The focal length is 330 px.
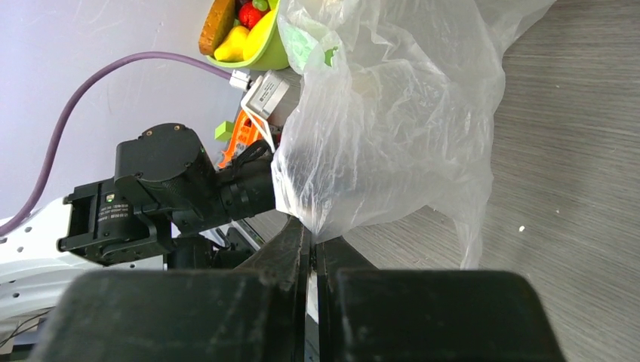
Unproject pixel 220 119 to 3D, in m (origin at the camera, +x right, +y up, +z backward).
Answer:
(-0.238, 0.146, -0.760)

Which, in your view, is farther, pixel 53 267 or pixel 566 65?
pixel 53 267

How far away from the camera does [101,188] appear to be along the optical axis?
1.004ft

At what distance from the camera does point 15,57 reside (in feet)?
1.718

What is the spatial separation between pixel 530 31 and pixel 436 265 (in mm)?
230

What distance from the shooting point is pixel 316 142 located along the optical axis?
0.394 ft

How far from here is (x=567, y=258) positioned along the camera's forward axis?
0.801ft

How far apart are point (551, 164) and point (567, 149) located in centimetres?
1.6

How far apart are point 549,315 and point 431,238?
0.112m

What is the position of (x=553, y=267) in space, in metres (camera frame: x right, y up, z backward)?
(0.179, -0.066, -0.249)

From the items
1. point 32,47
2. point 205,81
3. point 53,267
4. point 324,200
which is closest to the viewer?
point 324,200

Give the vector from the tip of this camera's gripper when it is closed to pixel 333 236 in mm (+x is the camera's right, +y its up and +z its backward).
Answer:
(7, -2, 38)

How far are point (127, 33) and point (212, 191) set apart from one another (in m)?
0.495

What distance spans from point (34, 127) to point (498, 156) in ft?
2.367

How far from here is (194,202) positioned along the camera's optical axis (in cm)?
27.8

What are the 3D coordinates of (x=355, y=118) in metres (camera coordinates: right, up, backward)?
(0.013, 0.024, -0.125)

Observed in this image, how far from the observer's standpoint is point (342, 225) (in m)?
0.119

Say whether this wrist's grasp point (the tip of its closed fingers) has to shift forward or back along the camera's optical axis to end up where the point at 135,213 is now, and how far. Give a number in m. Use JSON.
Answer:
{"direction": "forward", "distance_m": 0.126}

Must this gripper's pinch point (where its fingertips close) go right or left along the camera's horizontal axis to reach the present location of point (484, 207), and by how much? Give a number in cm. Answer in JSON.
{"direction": "right", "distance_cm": 14.7}

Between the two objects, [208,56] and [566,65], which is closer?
[566,65]

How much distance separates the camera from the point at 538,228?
261 mm

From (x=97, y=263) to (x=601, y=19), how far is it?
47.6 cm

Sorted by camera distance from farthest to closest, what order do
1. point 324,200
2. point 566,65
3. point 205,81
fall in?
point 205,81
point 566,65
point 324,200

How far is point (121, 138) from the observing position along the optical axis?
0.653 meters

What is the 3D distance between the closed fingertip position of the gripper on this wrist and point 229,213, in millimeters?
187

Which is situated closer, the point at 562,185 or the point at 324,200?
the point at 324,200

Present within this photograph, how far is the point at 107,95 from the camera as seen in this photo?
61.4cm
